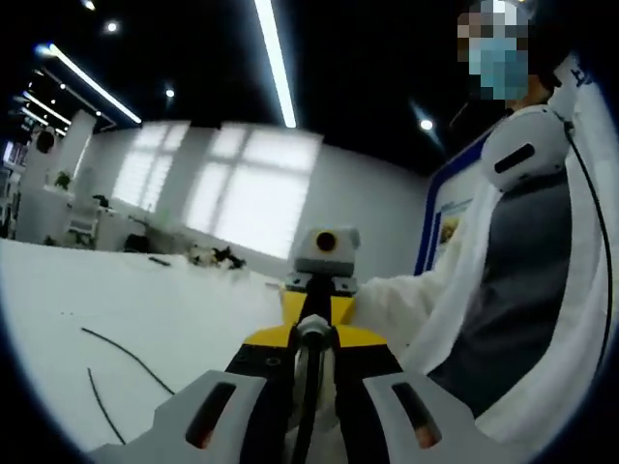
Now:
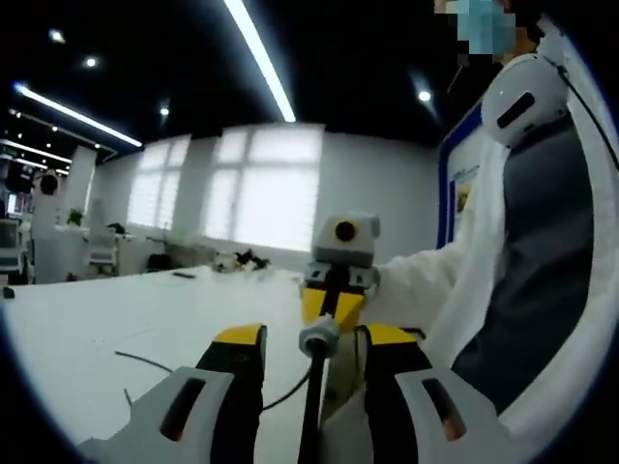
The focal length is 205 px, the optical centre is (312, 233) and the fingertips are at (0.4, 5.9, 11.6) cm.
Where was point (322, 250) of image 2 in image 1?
[303, 261]
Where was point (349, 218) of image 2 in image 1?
[331, 229]
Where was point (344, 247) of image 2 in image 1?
[324, 257]
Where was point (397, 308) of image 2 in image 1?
[373, 326]
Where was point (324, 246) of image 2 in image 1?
[305, 255]
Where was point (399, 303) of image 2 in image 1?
[376, 321]
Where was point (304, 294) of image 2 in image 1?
[284, 297]
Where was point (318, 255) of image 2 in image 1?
[299, 266]
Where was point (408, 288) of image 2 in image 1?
[385, 309]
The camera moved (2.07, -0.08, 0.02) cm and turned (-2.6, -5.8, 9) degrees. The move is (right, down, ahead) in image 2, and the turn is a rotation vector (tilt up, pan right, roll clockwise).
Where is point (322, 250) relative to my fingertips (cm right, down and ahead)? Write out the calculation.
In image 1: (303, 261)
Lens distortion: small
Corrected for the turn = (303, 261) rotated by (2.6, 5.8, -9) degrees = (327, 251)
Shift in x = 327 - 322 = 5 px, too small to triangulate
Estimated depth: about 25.4 cm
Right of the camera = (x - centre x) * depth / focal length = (322 - 312) * 25.4 / 205 = 1.2 cm
Down from the camera = (y - centre y) * depth / focal length = (250 - 233) * 25.4 / 205 = 2.1 cm
Offset = (right, down, depth) - fingertips = (1.2, 2.1, 25.4) - (0.4, 5.9, 11.6) = (0.8, -3.8, 13.8) cm
Would closing now pinch that exact spot? no
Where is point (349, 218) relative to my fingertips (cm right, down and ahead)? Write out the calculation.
In image 1: (331, 229)
Lens distortion: small
Corrected for the turn = (331, 229) rotated by (2.6, 5.8, -9) degrees = (351, 215)
Shift in y = 215 - 218 = -3 px, too small to triangulate
Estimated depth: about 24.8 cm
Right of the camera = (x - centre x) * depth / focal length = (349 - 312) * 24.8 / 205 = 4.5 cm
Down from the camera = (y - centre y) * depth / focal length = (218 - 233) * 24.8 / 205 = -1.8 cm
Offset = (right, down, depth) - fingertips = (4.5, -1.8, 24.8) - (0.4, 5.9, 11.6) = (4.1, -7.7, 13.2) cm
Would closing now pinch that exact spot? no
